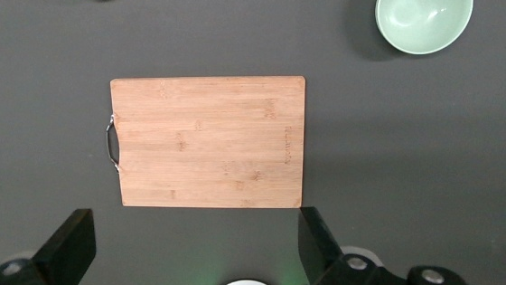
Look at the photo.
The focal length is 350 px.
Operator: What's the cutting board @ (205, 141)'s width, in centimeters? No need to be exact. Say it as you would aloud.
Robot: thirty-three centimetres
